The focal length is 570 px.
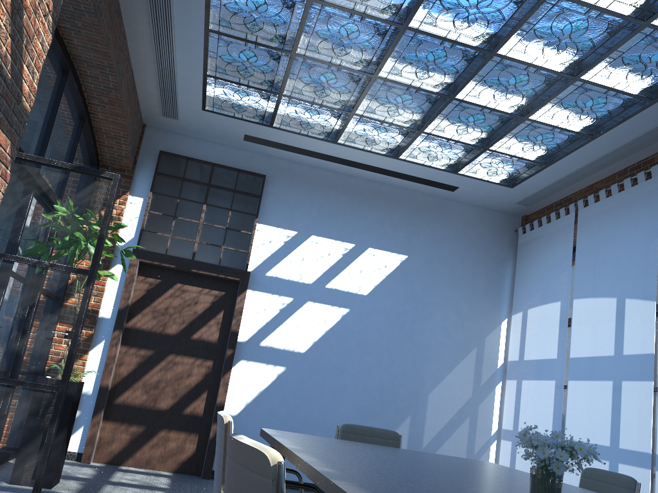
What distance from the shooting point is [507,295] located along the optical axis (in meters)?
7.78

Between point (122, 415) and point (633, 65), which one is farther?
point (122, 415)

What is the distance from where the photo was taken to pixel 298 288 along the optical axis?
7.13m

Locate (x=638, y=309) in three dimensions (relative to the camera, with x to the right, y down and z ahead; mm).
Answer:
(2939, 385, 5409)

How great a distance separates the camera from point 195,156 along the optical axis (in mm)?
7140

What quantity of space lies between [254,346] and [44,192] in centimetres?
332

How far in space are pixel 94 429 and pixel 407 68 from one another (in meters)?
4.96

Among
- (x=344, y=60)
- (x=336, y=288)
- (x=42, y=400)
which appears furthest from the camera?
(x=336, y=288)

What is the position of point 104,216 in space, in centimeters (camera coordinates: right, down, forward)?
(-165, -39, 418)

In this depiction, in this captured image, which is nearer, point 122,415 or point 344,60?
point 344,60

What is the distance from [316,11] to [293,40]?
464 millimetres

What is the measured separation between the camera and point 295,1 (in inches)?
174

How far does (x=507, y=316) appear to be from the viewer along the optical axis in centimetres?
772

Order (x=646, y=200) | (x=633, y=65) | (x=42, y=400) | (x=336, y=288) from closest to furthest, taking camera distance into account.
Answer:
(x=42, y=400) < (x=633, y=65) < (x=646, y=200) < (x=336, y=288)

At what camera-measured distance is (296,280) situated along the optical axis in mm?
7147

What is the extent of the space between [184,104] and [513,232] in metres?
4.69

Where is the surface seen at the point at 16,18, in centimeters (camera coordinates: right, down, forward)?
(-154, -123, 280)

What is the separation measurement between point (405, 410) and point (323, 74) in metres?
4.17

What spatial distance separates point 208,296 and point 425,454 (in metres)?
3.69

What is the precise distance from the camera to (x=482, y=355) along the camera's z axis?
754 centimetres

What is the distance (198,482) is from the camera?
20.1 ft

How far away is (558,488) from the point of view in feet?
7.01

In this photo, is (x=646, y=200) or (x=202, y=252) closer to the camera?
(x=646, y=200)
